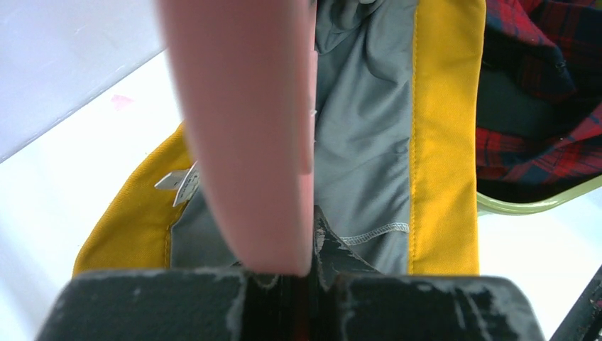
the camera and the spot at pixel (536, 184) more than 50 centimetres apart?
No.

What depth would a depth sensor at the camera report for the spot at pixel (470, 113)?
19.3 centimetres.

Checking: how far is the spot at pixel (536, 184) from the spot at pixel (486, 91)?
9.8 centimetres.

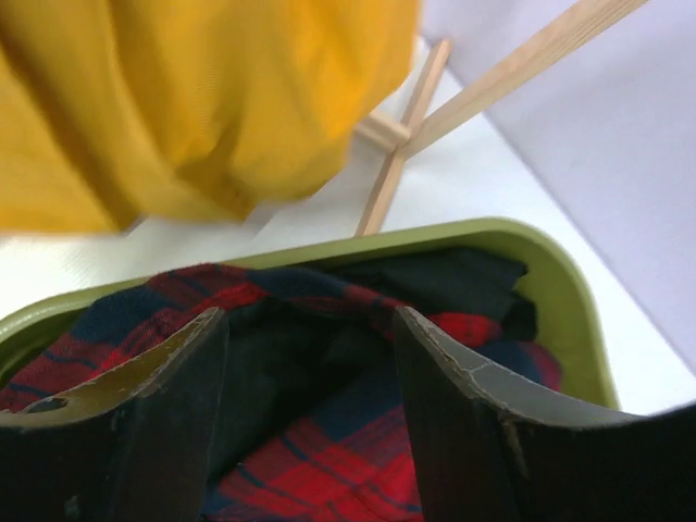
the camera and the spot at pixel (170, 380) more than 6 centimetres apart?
Yes.

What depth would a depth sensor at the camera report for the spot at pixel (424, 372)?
11.2 centimetres.

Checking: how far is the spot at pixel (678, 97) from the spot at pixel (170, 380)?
44.9 centimetres.

